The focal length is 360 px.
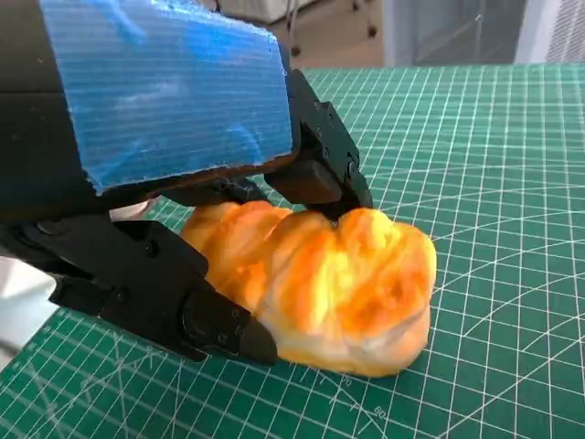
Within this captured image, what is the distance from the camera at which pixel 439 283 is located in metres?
0.153

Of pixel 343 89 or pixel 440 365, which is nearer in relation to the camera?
pixel 440 365

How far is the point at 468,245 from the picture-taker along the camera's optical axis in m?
0.163

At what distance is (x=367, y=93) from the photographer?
0.920 feet

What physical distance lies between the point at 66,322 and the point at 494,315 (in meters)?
0.201

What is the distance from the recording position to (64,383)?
159 millimetres

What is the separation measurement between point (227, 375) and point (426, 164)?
0.509 feet

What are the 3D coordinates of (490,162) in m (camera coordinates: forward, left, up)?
(0.197, -0.110, 0.033)

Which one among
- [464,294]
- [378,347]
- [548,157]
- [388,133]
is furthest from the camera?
[388,133]

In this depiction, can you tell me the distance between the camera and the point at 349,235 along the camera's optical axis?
0.432 feet

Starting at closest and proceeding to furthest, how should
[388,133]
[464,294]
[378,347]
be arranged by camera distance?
1. [378,347]
2. [464,294]
3. [388,133]

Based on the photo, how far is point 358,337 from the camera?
116mm

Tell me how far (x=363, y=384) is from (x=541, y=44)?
137.7cm

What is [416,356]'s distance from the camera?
0.127 metres

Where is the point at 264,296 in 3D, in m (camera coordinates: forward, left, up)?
(0.125, 0.009, -0.026)

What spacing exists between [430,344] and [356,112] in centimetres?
18.0

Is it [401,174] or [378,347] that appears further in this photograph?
[401,174]

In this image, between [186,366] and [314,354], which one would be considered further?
[186,366]

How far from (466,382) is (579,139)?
0.157 metres

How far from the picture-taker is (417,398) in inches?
4.88

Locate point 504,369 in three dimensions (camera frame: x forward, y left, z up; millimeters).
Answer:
(124, -74, -52)

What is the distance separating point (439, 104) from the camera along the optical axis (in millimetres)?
248

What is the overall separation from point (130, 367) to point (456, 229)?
163 millimetres
